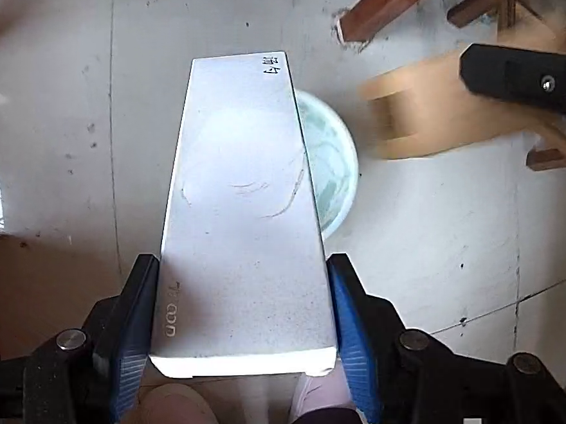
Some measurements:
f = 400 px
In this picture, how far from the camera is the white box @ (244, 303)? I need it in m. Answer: 0.099 m
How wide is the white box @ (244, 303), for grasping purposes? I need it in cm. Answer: 4.5 cm
